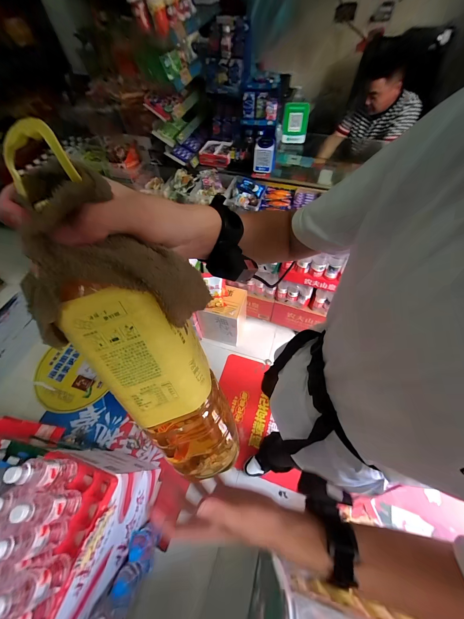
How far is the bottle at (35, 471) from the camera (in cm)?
64.3
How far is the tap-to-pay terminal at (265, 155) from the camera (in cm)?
103.1
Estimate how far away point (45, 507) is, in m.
0.580
